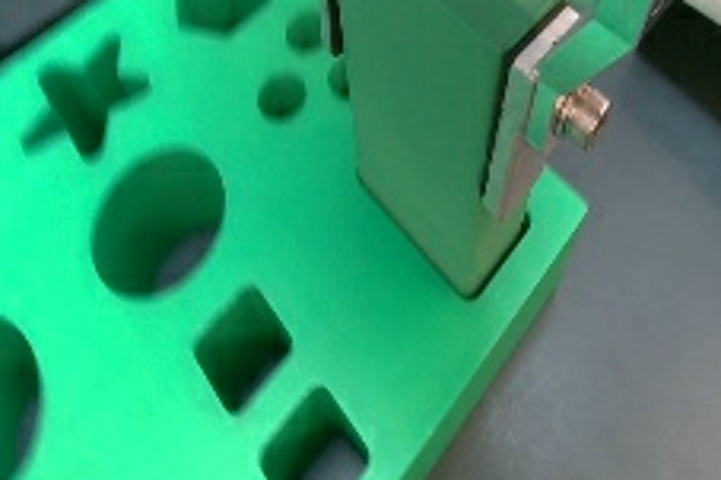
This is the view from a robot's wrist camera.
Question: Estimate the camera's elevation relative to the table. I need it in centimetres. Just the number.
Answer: 21.1

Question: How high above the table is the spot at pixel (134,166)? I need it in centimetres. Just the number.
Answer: 4.7

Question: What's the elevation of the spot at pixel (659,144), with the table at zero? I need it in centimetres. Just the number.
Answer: 0.0

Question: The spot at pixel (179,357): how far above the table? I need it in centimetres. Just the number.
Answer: 4.9

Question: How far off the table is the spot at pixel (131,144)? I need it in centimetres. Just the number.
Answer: 4.8

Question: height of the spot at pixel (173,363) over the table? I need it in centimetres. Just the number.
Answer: 4.9

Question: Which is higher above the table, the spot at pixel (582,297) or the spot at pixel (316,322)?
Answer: spot at pixel (316,322)

